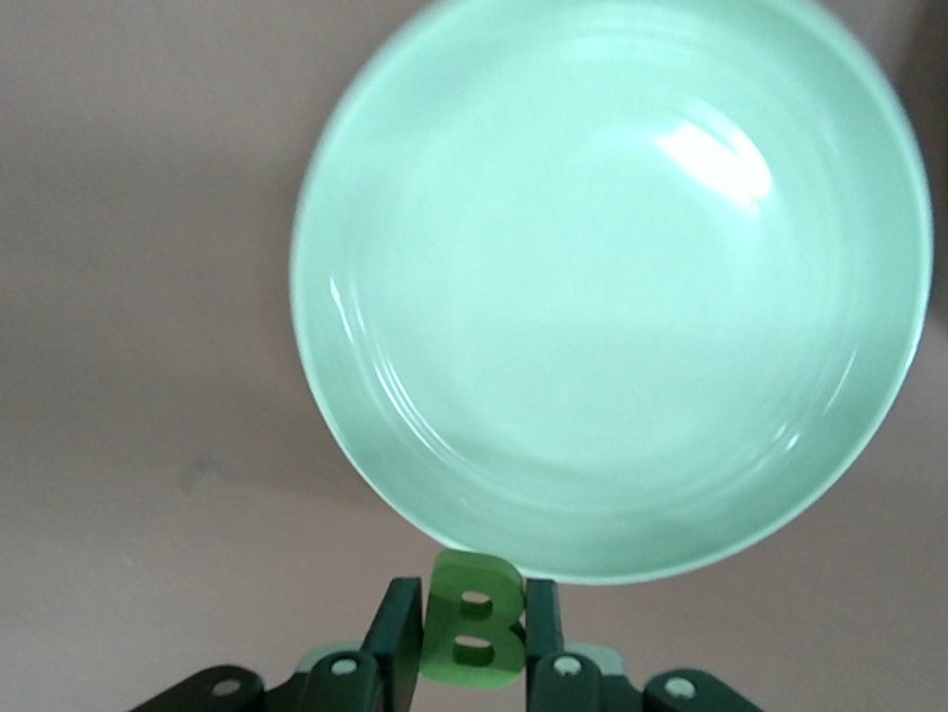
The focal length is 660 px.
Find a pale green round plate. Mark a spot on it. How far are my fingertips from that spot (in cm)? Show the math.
Where the fingertips would meet: at (471, 640), depth ≈ 16.4 cm
Pale green round plate: at (614, 237), depth ≈ 22.0 cm
Forward = object depth - fingertip depth = 22.0 - 16.4 = 5.6 cm
Right of the fingertips ≈ 4.5 cm
Down from the fingertips ≈ -11.4 cm
Straight-line distance = √(forward² + right² + down²) = √(5.6² + 4.5² + (-11.4)²) = 13.5 cm
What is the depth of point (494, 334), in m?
0.231
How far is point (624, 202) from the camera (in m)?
0.216
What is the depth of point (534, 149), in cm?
21.1
